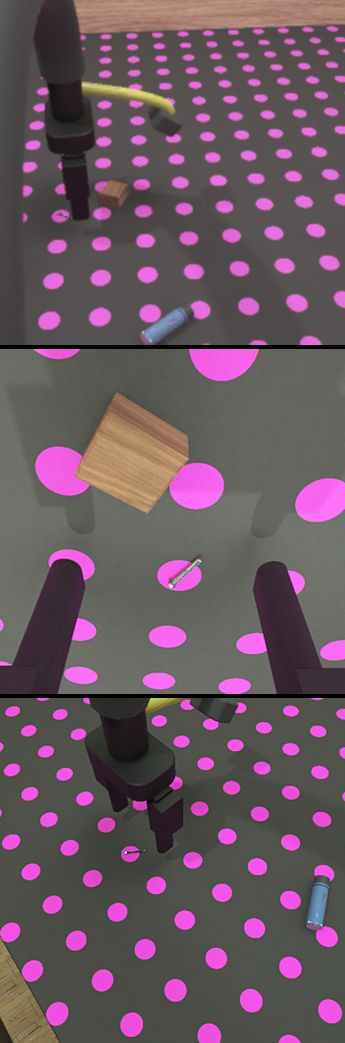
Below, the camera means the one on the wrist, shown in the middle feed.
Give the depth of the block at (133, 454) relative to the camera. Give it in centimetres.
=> Close to 12.2 cm.
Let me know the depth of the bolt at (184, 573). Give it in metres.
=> Its depth is about 0.186 m.
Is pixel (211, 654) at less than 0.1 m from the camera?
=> no
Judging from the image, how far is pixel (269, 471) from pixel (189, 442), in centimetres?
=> Estimated: 3.8 cm.
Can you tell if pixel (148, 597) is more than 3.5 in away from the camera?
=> yes
